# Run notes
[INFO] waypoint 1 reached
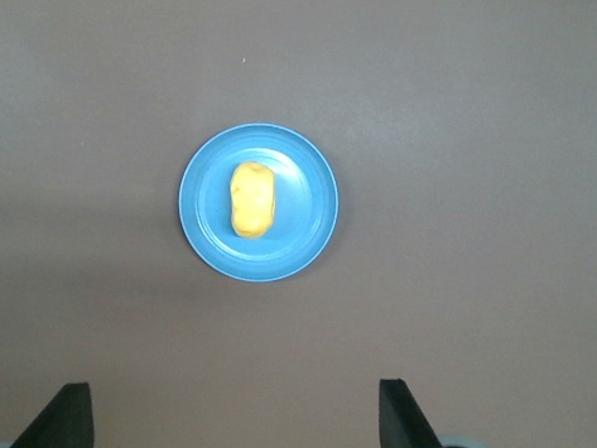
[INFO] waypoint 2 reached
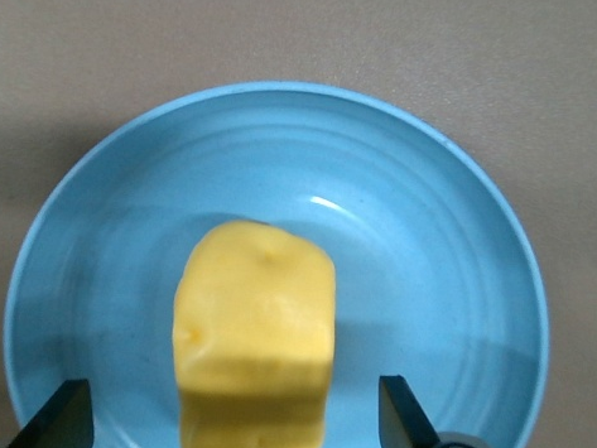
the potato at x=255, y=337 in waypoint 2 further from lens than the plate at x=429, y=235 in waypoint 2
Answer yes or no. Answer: no
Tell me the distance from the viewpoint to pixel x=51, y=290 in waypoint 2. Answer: 17.6 cm
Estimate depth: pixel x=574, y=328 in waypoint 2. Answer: 20.4 cm
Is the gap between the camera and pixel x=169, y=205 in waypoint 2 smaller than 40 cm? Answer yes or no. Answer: yes
